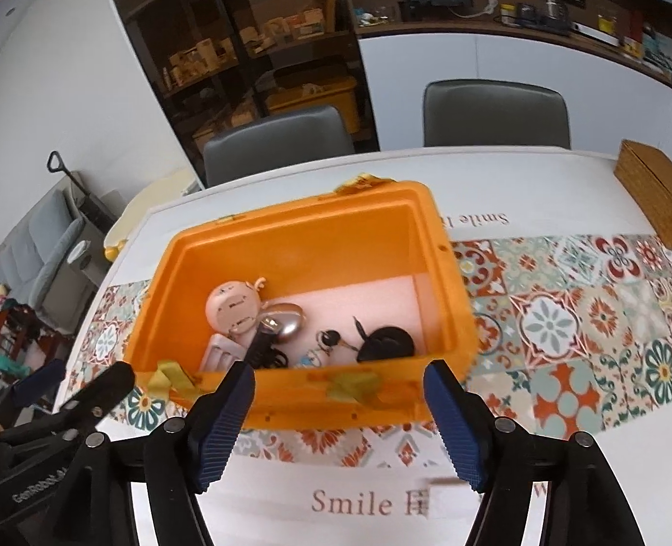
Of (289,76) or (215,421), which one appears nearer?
(215,421)

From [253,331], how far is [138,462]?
309 millimetres

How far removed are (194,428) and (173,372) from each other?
135 mm

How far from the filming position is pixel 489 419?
0.075 meters

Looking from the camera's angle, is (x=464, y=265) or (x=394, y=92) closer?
(x=464, y=265)

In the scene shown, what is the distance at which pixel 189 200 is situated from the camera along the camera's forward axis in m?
0.701

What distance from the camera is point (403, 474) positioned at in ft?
0.769

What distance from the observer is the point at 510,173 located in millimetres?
486

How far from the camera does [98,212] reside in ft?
5.015

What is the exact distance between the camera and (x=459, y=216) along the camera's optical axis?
43.7 centimetres

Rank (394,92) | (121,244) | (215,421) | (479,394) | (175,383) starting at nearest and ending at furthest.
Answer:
(215,421)
(175,383)
(479,394)
(394,92)
(121,244)

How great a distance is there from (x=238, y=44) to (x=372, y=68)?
50.5 cm

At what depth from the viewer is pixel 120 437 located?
0.313 metres

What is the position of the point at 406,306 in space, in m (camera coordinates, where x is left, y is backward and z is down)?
(-0.082, -0.338, 0.038)

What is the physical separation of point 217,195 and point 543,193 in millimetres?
704

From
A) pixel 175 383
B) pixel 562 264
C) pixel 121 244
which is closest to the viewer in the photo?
pixel 175 383

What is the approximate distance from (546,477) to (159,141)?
75.77 inches

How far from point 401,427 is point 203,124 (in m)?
1.449

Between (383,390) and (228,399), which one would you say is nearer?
(228,399)

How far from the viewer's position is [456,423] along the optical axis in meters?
0.081

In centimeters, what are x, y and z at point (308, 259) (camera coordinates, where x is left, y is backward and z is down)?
(3.1, -34.0, -1.5)

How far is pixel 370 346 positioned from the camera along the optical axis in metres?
0.295

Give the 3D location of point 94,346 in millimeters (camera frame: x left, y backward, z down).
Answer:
(496, -449, 141)
